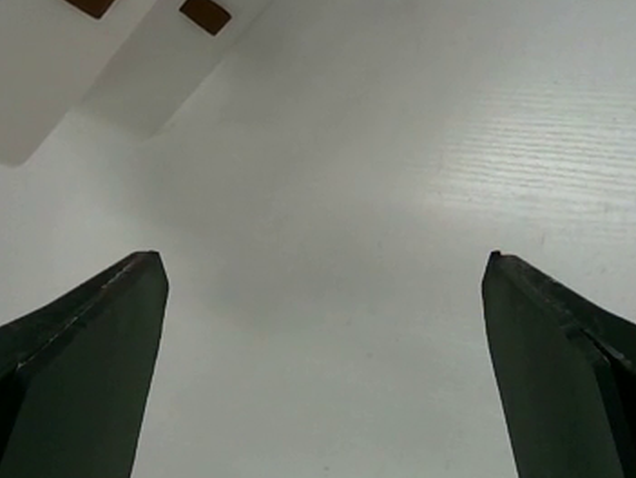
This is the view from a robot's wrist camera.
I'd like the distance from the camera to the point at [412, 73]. Approx. 18.2 in.
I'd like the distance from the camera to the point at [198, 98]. Approx. 22.7 in.
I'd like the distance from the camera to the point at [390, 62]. Approx. 18.6 in.
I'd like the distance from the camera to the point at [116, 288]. Approx. 4.8 in.
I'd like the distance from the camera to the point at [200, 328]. Approx. 20.7 in.
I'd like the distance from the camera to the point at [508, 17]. Approx. 16.8 in.
